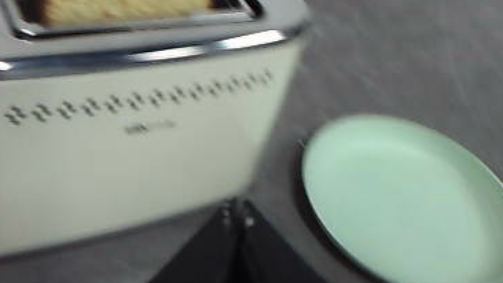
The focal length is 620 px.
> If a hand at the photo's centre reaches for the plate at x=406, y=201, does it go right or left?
right
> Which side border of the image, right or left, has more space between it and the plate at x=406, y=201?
left
